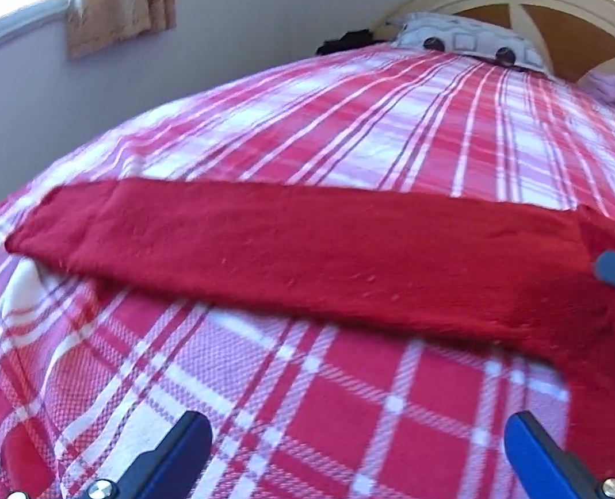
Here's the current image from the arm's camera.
The surface at column 546, row 283 appears at a camera distance of 18.8 cm.
For the surface at column 309, row 287 versus the surface at column 468, row 180, closer to the camera is the surface at column 309, row 287.
The picture puts the surface at column 403, row 363 at a depth of 15.5 cm.
The estimated depth of the surface at column 352, row 100 from the camera is 46.9 cm.
Between the surface at column 440, row 260 and the surface at column 459, row 26, the more distant from the lens is the surface at column 459, row 26.
The estimated distance from the surface at column 459, row 26 to the surface at column 468, row 180 is 114.0 cm.
A straight line from the surface at column 440, row 260 to the surface at column 352, row 100 would be 34.4 cm long.
